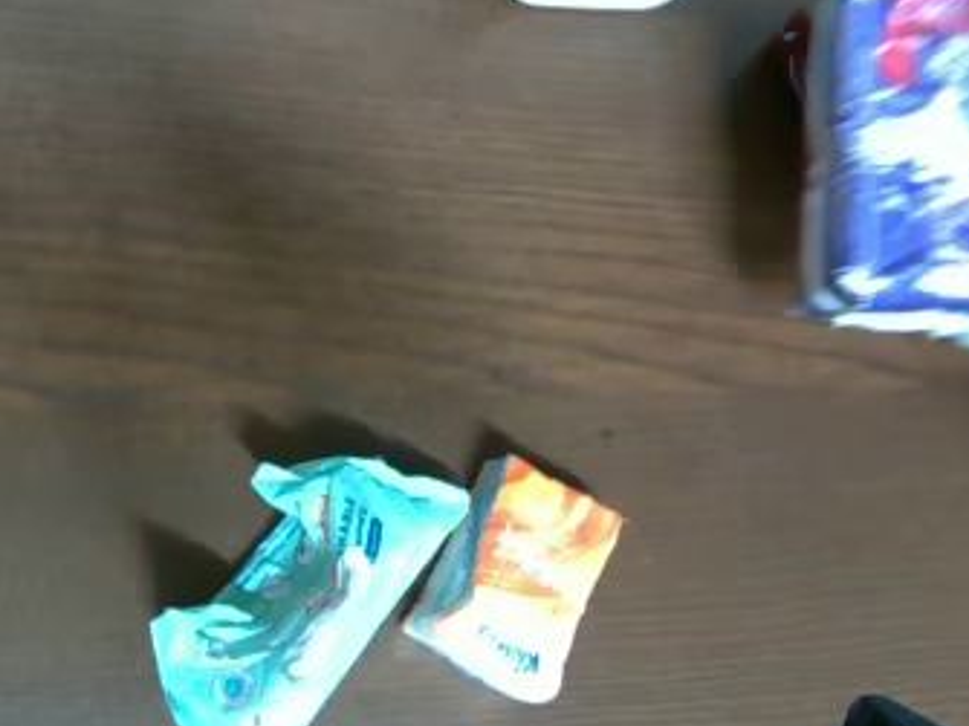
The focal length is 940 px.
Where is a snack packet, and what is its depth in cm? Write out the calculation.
Position in the image: (498, 611)
Endpoints: (474, 674), (567, 487)
Apparent span = √((567 − 474)² + (674 − 487)²) = 209 px
True span ≈ 7.3 cm
Depth = focal length × true span ÷ apparent span = 940 × 7.3 ÷ 209 = 32.8 cm
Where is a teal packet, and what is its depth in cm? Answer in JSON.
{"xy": [261, 649], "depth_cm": 29.5}
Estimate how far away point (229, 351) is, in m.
0.36
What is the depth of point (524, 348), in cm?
38.3
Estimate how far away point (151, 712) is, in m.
0.32
